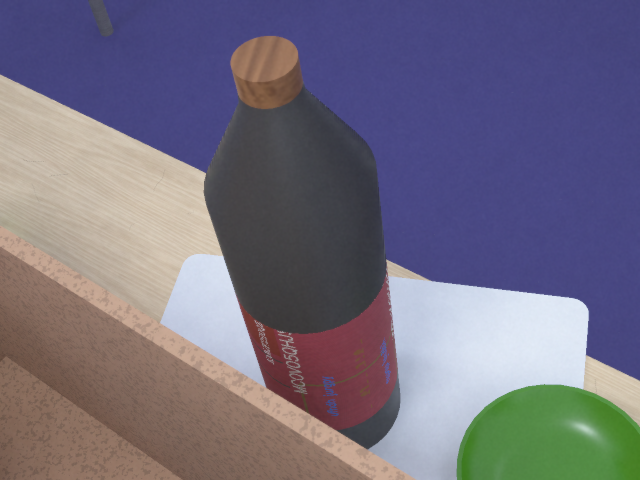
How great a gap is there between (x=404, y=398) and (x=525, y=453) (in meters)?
0.089

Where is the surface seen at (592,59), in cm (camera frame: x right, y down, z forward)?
(51.0, -33.8, 177.2)

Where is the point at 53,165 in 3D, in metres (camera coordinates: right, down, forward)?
(-0.235, -0.066, 0.836)

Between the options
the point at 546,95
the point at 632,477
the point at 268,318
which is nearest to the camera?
the point at 268,318

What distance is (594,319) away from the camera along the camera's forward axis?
143.0 centimetres

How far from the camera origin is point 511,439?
0.619 m

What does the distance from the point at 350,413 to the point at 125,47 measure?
4.980ft

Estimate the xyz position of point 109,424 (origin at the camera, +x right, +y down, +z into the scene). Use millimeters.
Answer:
(-145, 127, 650)

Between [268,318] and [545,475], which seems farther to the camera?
[545,475]

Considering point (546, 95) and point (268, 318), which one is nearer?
point (268, 318)

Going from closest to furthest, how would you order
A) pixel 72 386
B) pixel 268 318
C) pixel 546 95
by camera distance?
1. pixel 268 318
2. pixel 72 386
3. pixel 546 95

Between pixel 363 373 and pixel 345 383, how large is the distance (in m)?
0.012

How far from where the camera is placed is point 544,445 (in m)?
0.615

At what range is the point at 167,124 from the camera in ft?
5.904

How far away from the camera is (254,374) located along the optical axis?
678mm

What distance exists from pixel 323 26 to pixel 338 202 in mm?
1531

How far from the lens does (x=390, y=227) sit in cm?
158.4

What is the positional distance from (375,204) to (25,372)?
0.352m

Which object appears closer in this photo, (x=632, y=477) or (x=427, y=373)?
(x=632, y=477)

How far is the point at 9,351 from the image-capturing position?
0.686 metres

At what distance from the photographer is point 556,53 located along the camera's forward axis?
5.885 feet

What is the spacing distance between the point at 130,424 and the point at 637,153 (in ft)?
4.069

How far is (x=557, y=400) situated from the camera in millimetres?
621
